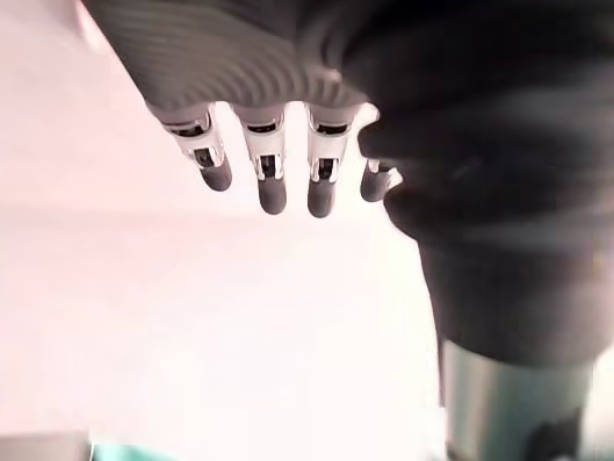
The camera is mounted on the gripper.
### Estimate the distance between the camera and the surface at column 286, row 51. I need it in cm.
7.7 cm.

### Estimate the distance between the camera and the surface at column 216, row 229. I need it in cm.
77.9 cm.

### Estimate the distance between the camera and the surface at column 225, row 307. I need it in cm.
65.3 cm.

